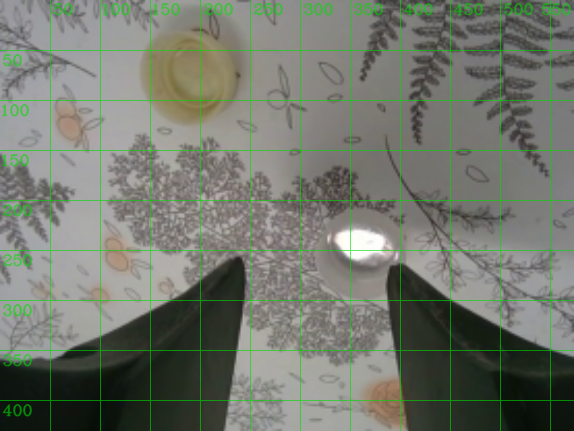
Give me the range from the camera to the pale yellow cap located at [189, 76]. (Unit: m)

The depth is 0.158 m.

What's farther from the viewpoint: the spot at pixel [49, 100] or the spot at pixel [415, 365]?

Farther: the spot at pixel [49, 100]

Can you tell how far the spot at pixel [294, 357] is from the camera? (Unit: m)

Depth: 0.202 m.

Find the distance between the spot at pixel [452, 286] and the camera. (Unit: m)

0.167 m from the camera.

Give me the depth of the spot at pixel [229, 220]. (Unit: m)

About 0.181 m from the camera.

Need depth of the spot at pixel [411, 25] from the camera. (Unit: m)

Depth: 0.135 m.

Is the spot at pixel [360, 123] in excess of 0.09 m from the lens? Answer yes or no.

Yes

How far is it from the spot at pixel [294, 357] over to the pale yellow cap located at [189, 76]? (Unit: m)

It comes to 0.126 m.

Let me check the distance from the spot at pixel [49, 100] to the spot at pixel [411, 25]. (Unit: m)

It comes to 0.139 m.

